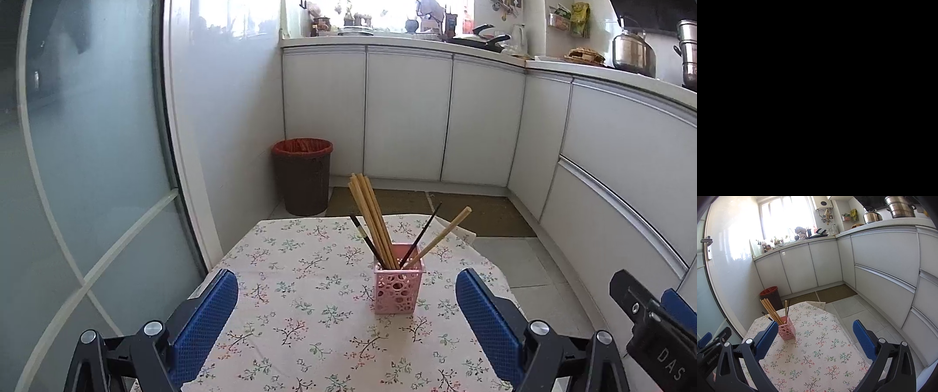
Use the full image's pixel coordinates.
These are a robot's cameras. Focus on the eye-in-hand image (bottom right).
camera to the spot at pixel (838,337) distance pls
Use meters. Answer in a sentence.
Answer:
The z-distance from the camera to the spot at pixel (838,337) is 0.375 m.
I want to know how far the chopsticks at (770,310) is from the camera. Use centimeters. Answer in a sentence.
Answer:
The camera is separated from the chopsticks at (770,310) by 42.1 cm.
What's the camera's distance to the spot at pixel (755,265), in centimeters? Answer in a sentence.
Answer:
Seen from the camera, the spot at pixel (755,265) lies at a depth of 106.4 cm.
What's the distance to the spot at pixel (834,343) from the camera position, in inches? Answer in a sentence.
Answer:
Measured from the camera, the spot at pixel (834,343) is 13.9 in away.
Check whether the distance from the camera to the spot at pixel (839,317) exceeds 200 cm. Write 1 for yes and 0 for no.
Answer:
0
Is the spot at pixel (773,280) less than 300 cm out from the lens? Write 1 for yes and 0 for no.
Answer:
1
